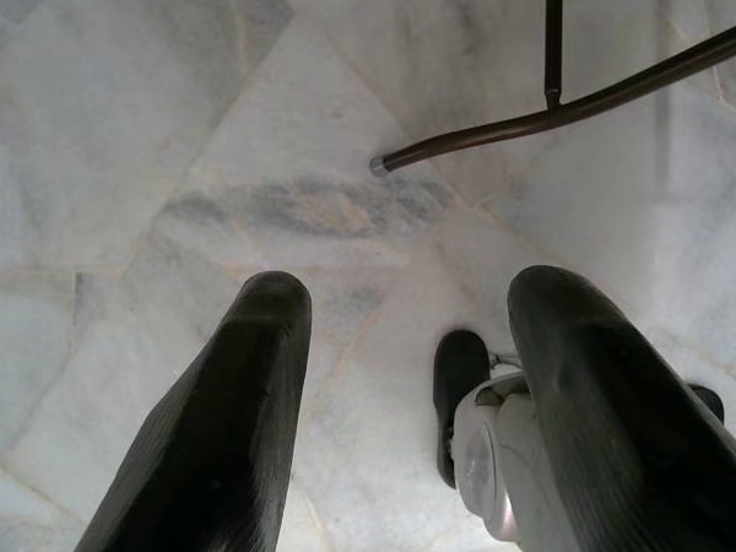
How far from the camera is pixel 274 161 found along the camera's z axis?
673 mm

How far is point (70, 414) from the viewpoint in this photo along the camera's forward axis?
0.67 m

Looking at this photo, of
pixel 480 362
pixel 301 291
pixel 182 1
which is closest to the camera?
pixel 301 291

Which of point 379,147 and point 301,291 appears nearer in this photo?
point 301,291

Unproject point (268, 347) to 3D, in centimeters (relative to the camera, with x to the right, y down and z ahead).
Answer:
(-1.4, 1.0, 7.2)

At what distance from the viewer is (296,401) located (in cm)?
9.1

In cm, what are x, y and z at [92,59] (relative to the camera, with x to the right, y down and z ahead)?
(-37.8, -29.8, 69.0)

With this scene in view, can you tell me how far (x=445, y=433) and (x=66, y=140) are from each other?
0.64 m

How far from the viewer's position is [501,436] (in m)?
0.34

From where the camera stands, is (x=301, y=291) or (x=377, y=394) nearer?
(x=301, y=291)

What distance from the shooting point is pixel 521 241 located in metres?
0.64

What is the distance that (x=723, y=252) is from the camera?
2.088ft

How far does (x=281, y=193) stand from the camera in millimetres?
671

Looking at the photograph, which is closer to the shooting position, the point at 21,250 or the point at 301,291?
the point at 301,291

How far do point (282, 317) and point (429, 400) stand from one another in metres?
0.59

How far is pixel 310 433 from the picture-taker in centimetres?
65.2

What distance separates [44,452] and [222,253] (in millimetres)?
356

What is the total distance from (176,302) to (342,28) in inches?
17.02

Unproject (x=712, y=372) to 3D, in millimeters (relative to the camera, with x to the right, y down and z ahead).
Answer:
(444, 124, 634)

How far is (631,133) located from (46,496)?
90.6cm

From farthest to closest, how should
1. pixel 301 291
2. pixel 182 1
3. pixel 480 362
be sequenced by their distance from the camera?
pixel 182 1 → pixel 480 362 → pixel 301 291

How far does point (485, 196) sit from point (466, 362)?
8.40 inches

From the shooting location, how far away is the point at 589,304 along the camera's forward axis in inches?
3.27
